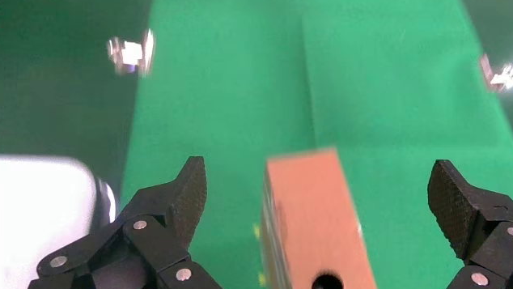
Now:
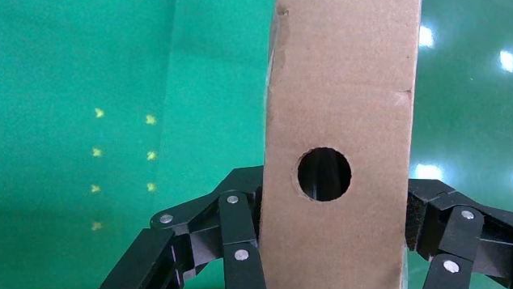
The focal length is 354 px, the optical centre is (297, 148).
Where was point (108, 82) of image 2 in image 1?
[258, 197]
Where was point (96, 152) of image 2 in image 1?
[258, 279]
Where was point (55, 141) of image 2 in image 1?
[215, 273]
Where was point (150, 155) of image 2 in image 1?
hidden
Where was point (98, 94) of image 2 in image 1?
[249, 212]
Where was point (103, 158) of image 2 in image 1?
[266, 285]
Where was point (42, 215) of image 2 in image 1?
out of view
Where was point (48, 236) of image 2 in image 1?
out of view
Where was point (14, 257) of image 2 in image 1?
out of view
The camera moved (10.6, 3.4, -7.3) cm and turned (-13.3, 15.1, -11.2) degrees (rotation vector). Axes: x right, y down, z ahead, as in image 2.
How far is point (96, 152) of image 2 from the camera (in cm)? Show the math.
Match in image 1: (258, 279)
Lens distortion: small
Corrected for the turn = (258, 279) rotated by (13.3, -15.1, 11.2) degrees = (146, 178)
Parallax in x = 146 - 96 = 50 px
Pixels from centre = 146 - 297 = -151 px
Depth = (focal length · move right - pixels from centre · move ahead) / parallax = (354 · 10.6 - (-151) · (-7.3)) / 50 = (3752.4 - 1102.3) / 50 = 2650.1 / 50 = 53.0 cm
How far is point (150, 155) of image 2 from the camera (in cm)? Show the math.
Match in image 1: hidden, so can't triangulate
Estimated depth ≈ 54.9 cm
